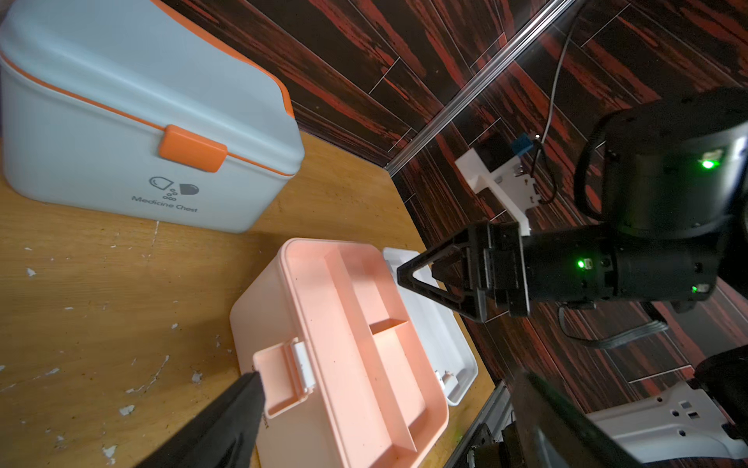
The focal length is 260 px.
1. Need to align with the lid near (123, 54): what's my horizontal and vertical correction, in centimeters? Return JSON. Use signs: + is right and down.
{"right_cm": -19.3, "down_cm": -11.4}
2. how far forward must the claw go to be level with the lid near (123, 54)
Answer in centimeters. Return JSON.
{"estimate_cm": 16.9}
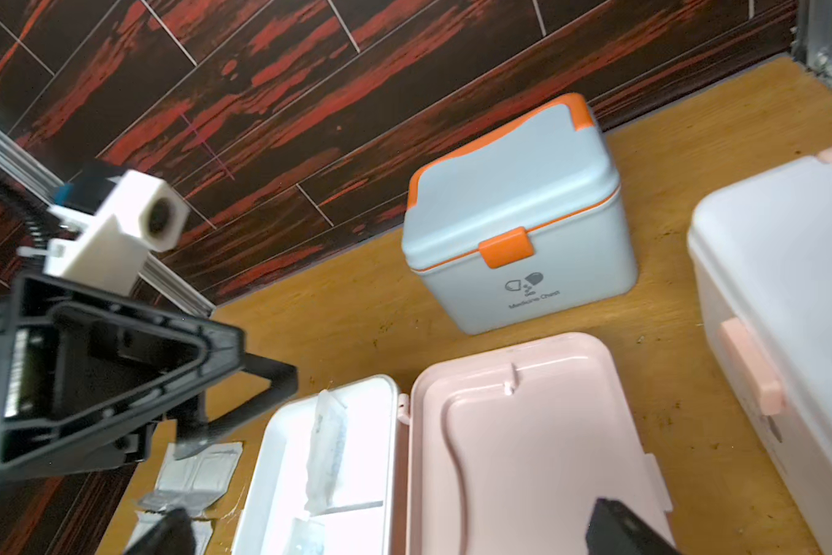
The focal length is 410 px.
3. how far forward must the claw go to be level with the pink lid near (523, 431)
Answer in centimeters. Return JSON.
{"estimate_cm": 17.3}
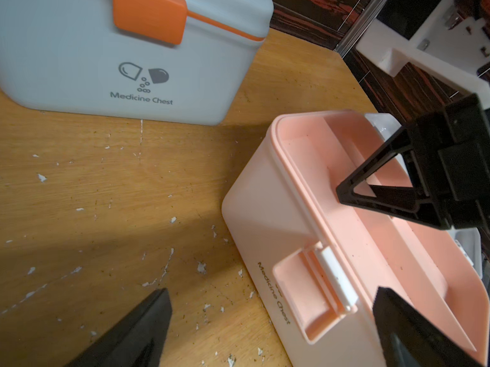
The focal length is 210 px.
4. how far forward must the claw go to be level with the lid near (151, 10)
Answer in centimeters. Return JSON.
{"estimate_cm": 12.3}
